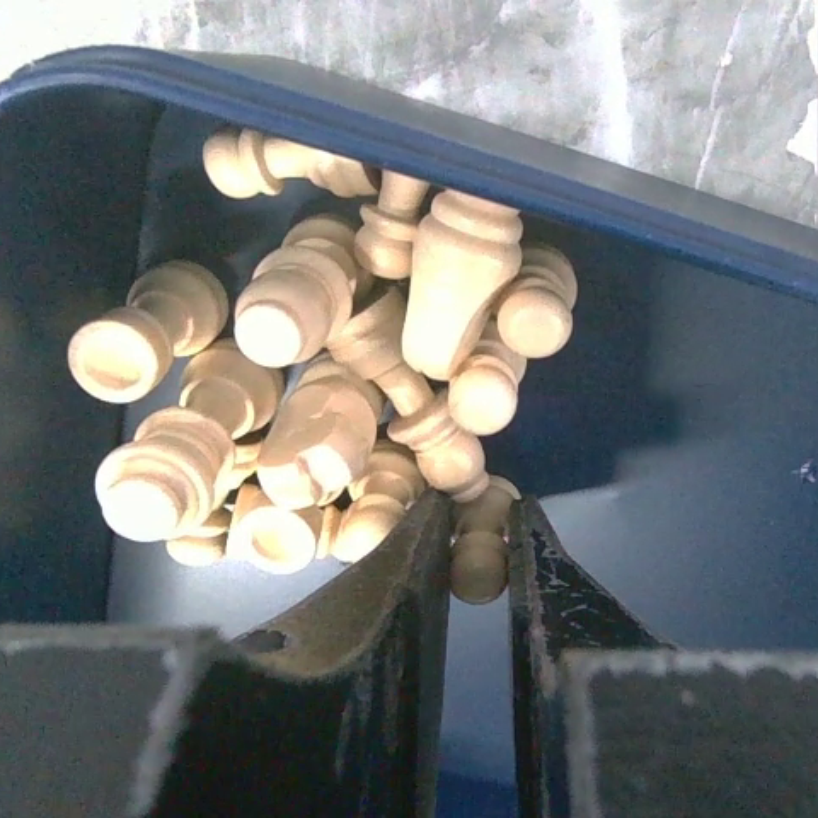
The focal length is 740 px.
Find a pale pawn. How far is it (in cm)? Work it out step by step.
Location: (539, 297)
Edge pixels: (507, 287), (572, 318)
Apparent size = sqrt((572 - 507)^2 + (318 - 287)^2) = 72 px
Real size: about 1.1 cm
Distance = focal length * real size / apparent size = 740 * 1.1 / 72 = 11.3 cm
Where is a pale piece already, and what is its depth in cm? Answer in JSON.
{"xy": [167, 322], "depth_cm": 12.1}
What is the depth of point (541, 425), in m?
0.150
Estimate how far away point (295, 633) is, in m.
0.076
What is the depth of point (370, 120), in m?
0.076
